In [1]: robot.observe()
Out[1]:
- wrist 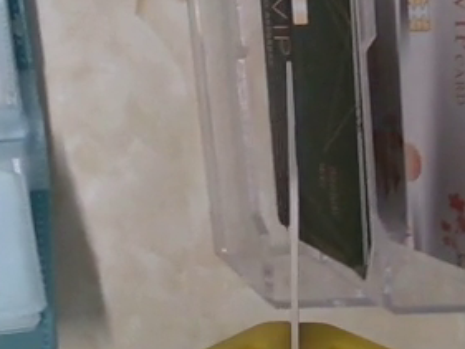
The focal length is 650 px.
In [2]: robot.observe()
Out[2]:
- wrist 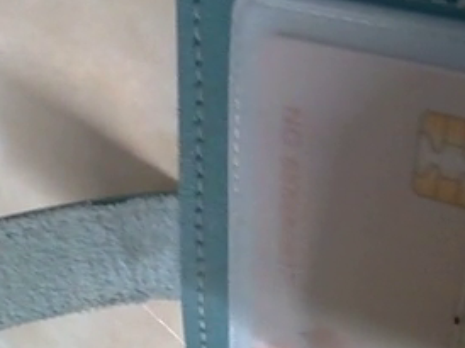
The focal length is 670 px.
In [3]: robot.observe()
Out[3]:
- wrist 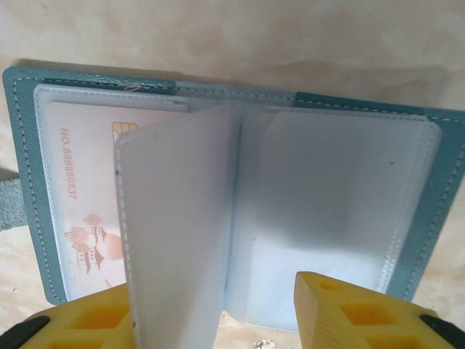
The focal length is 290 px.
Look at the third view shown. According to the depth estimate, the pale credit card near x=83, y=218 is 4.3 inches from the camera.
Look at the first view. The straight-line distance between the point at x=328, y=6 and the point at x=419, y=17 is 1.1 inches.
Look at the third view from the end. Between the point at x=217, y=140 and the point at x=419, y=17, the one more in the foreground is the point at x=419, y=17.
